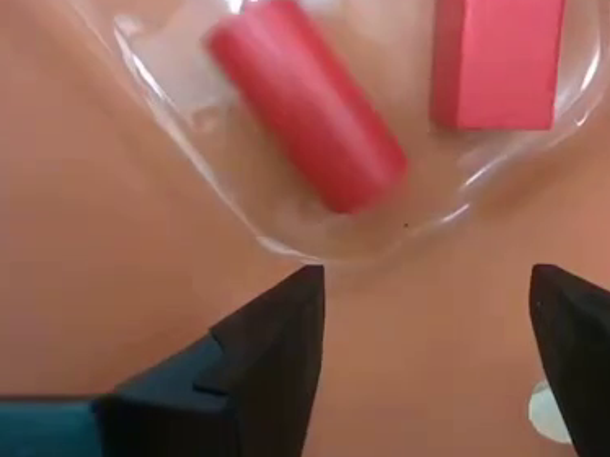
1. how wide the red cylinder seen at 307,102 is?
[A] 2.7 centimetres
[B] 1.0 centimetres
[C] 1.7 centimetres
A
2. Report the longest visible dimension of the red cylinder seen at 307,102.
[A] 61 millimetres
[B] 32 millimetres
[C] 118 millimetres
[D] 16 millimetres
A
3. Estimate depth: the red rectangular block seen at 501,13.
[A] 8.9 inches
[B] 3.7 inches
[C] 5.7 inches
C
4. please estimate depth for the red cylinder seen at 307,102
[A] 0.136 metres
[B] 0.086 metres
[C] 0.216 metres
A
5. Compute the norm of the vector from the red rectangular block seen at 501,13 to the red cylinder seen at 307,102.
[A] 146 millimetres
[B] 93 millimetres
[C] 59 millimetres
C
